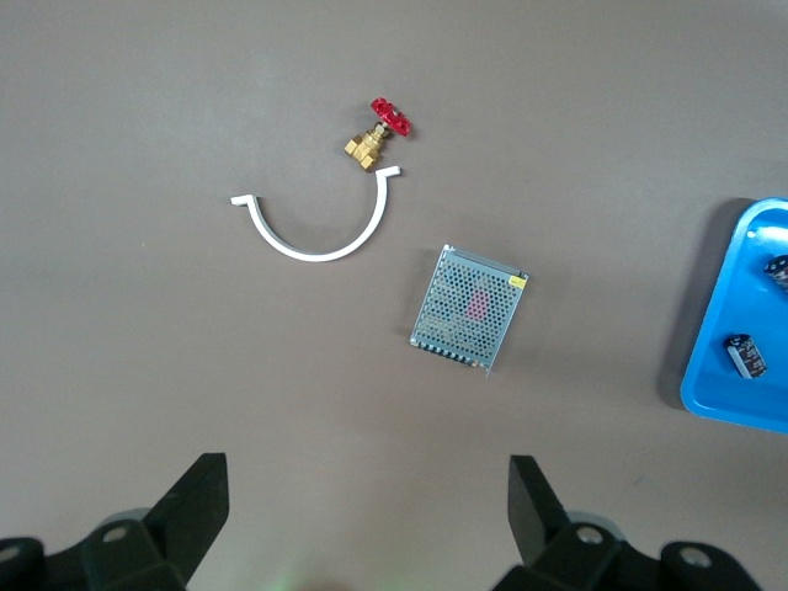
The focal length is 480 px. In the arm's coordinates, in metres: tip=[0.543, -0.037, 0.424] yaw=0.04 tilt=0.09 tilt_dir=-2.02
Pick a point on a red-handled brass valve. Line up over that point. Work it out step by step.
Red-handled brass valve: pixel (362, 148)
Where the gripper would land: (404, 293)
Offset right in the picture ≈ -0.043 m
Offset up in the picture ≈ 0.169 m
Picture right, in the arm's axes = (cos(yaw), sin(yaw)) = (cos(0.04), sin(0.04)) = (0.999, 0.040)
Picture up, in the arm's axes = (-sin(yaw), cos(yaw)) = (-0.040, 0.999)
Move = offset right * picture right + offset up * picture up = -0.043 * (0.999, 0.040) + 0.169 * (-0.040, 0.999) = (-0.050, 0.167) m
Goal = tip + move = (0.543, -0.037) + (-0.050, 0.167) = (0.493, 0.130) m
Distance to move = sqrt((-0.050)^2 + 0.167^2) = 0.174 m
Lined up before the move (within 0.02 m)? 0.174 >= 0.02, so no
